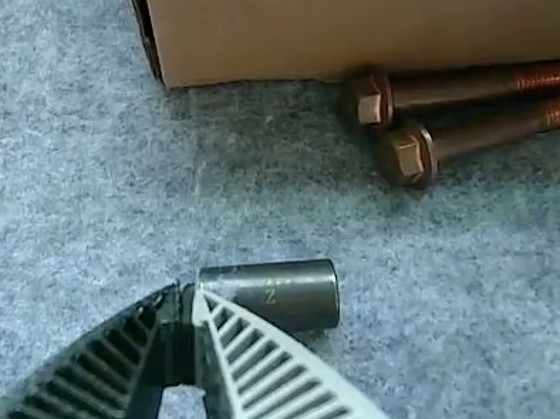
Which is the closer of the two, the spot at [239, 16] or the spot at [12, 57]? spot at [239, 16]
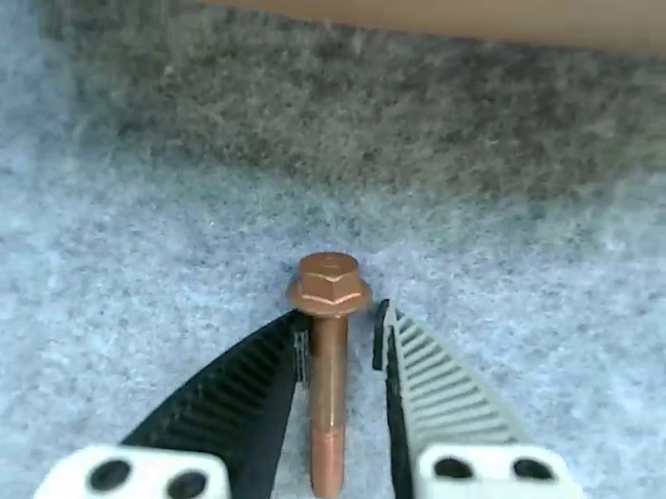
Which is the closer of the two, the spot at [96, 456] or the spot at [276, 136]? spot at [96, 456]
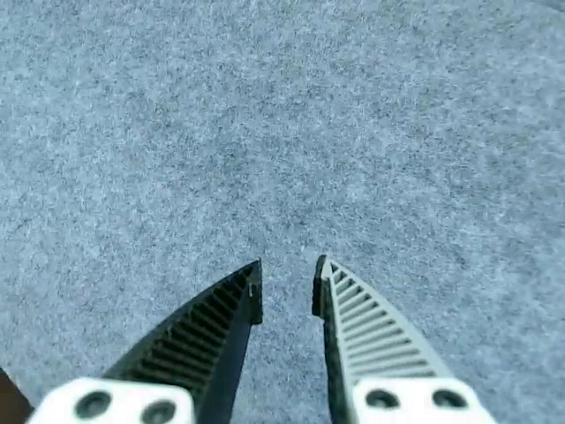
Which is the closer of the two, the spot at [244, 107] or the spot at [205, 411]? spot at [205, 411]
